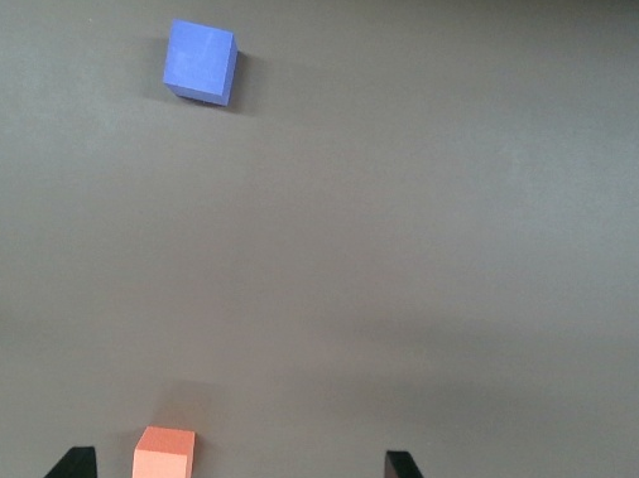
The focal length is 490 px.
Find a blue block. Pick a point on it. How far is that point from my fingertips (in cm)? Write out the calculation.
Where the fingertips would meet: pixel (245, 459), depth ≈ 16.4 cm
Blue block: pixel (202, 52), depth ≈ 47.3 cm
Forward = object depth - fingertip depth = 47.3 - 16.4 = 30.9 cm
Right of the fingertips ≈ -6.2 cm
Down from the fingertips ≈ -28.3 cm
Straight-line distance = sqrt(forward^2 + right^2 + down^2) = sqrt(30.9^2 + (-6.2)^2 + (-28.3)^2) = 42.4 cm
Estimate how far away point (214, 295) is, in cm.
57.4
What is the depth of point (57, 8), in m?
0.52
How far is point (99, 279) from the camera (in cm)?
56.9
